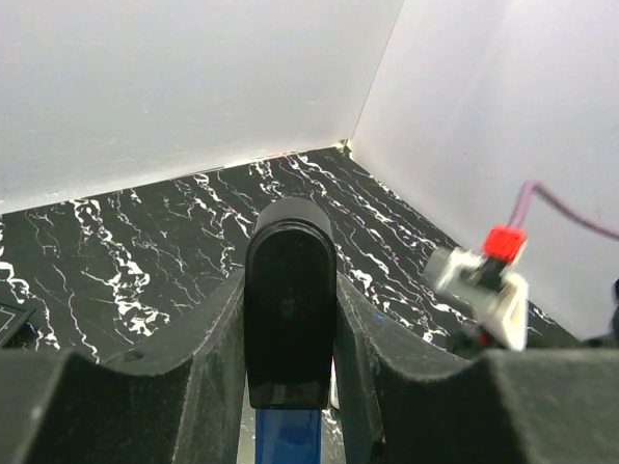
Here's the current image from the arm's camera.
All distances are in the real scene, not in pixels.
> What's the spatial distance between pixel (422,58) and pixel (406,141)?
I get 6.8 in.
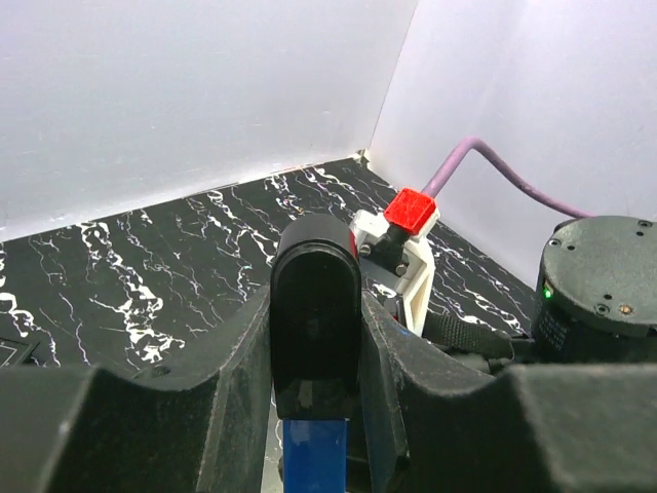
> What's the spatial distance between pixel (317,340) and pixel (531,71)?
I get 28.8 in.
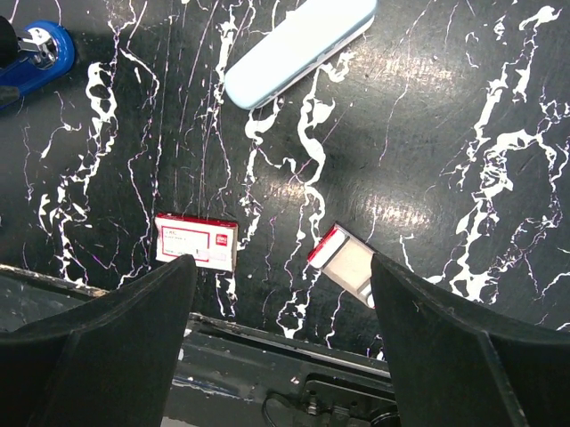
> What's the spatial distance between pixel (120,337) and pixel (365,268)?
I get 9.1 in.
